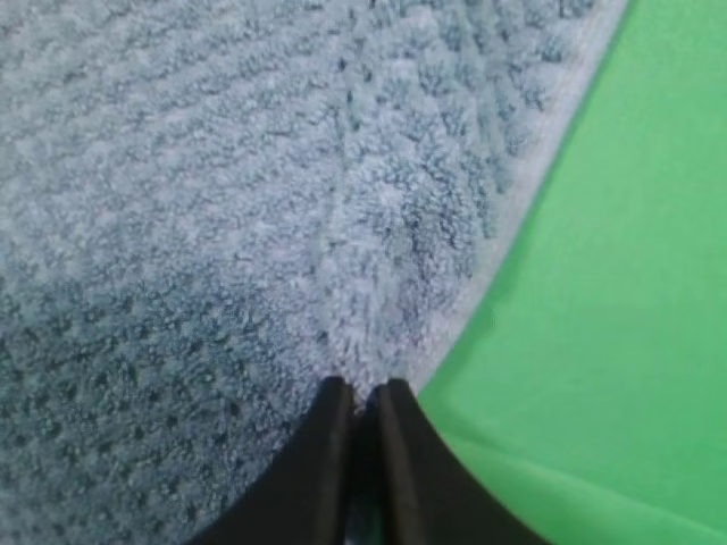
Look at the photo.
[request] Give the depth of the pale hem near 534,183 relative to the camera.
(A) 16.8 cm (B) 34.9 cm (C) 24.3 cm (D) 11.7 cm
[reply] D
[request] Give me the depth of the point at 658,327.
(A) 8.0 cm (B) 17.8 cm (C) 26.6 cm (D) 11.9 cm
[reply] D
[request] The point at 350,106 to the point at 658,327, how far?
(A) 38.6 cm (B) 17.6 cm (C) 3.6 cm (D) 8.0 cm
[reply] D
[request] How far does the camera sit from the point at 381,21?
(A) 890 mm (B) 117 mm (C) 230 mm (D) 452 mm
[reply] B
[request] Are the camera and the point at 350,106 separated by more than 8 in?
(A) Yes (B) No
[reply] B
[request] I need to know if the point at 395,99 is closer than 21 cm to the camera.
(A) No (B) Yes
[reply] B
